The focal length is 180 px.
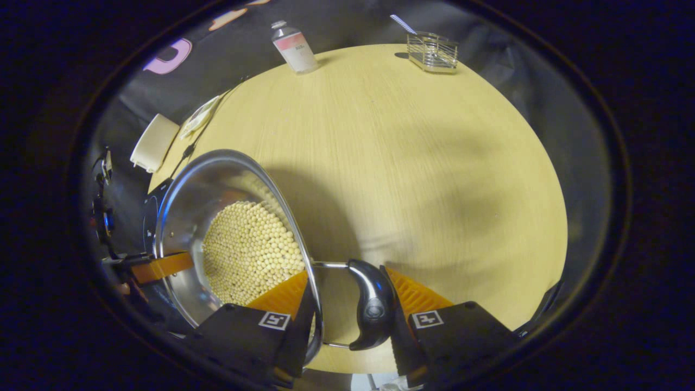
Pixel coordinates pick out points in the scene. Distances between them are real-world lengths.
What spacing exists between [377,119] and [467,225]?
18.0 centimetres

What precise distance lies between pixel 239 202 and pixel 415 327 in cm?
23.1

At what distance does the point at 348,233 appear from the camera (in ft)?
0.56

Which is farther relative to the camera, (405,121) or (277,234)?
(405,121)

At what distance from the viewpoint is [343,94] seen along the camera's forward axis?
0.771 ft

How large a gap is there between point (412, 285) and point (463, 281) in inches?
2.96

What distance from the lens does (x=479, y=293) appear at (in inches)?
4.58

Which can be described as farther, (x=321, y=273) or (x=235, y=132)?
(x=235, y=132)

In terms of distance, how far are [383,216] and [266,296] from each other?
0.422 feet

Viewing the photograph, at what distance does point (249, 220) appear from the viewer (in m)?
0.19

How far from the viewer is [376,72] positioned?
24.4 cm

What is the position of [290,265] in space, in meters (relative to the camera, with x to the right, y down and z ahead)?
(-0.058, 0.074, 0.159)

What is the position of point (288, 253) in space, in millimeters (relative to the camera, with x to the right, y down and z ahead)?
(-61, 62, 164)

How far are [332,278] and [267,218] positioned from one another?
103mm

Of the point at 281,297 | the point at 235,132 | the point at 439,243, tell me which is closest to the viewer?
the point at 281,297

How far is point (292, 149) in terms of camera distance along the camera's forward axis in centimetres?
22.0

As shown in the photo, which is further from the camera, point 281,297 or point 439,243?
point 439,243

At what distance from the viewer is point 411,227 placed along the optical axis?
6.18 inches

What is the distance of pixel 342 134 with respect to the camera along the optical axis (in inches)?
8.20

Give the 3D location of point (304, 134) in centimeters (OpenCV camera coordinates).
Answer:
(-6.1, -10.4, 22.3)

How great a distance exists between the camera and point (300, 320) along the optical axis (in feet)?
0.23

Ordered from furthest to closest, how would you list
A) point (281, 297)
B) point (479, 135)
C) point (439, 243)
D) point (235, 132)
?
point (235, 132) → point (479, 135) → point (439, 243) → point (281, 297)

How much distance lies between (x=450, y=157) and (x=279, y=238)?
21.2 centimetres
